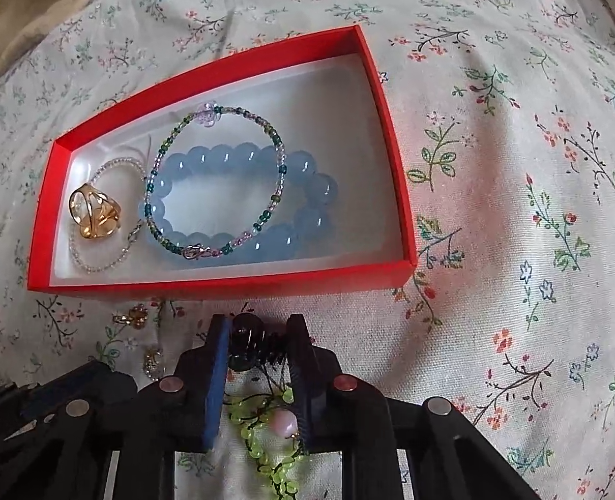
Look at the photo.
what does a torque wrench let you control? How tightly a fastener is turned
Tell me the distance between the camera and the red box near column 217, row 285. Use a full sentence. The distance between the lens and the red box near column 217, row 285 is 0.091 m.
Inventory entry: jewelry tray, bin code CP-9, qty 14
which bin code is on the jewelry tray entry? The bin code is CP-9.
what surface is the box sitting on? A floral-print cloth
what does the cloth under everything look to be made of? Woven fabric, maybe cotton
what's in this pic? A robot gripper is near some beaded jewelry, part of it lying in an open box and part of it outside on the fabric.
